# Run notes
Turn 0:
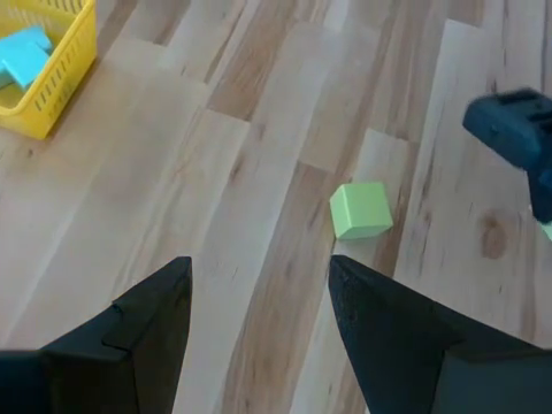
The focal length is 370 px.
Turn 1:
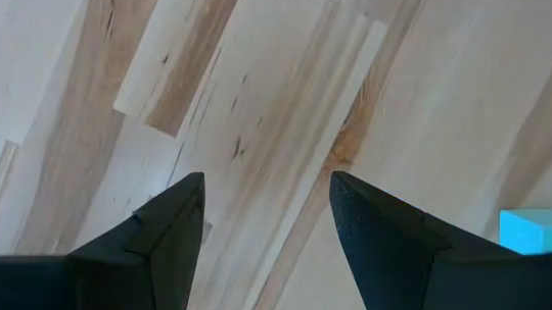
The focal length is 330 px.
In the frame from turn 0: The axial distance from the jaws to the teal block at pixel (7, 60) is 7.9 in.
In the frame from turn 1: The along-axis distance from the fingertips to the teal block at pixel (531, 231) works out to 1.8 in.
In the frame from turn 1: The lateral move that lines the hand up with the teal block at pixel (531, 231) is 5.5 in right.
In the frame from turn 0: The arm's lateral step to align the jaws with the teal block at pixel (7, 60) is 7.0 in left.
